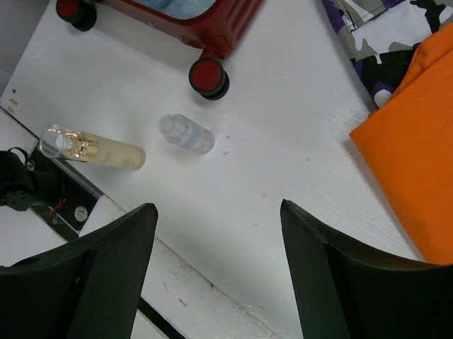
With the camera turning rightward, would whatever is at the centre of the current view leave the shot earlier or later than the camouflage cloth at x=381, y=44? earlier
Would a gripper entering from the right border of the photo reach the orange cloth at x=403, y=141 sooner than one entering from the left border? yes
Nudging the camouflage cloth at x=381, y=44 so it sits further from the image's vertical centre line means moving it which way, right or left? right
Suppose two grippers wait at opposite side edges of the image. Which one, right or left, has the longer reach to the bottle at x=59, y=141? right
